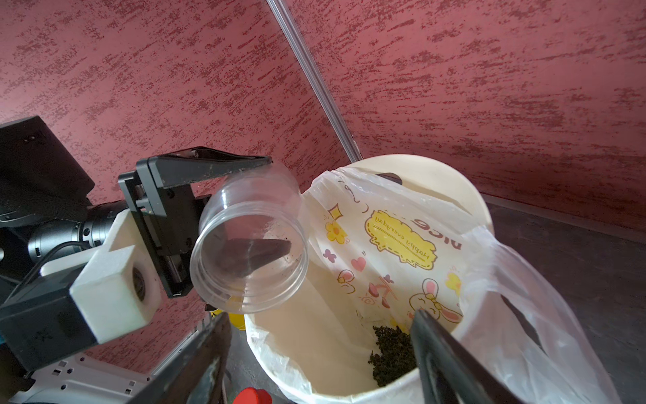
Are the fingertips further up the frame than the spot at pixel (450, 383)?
Yes.
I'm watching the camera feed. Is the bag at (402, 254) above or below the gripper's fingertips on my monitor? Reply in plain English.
In the frame, the bag at (402, 254) is above the gripper's fingertips.
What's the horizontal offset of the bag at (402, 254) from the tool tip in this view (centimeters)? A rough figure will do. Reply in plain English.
Lining my fingers up with the bag at (402, 254) takes a sideways move of 12 centimeters right.
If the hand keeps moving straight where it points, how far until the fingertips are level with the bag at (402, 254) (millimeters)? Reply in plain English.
The fingertips would draw level with the bag at (402, 254) after a forward move of 209 millimeters.
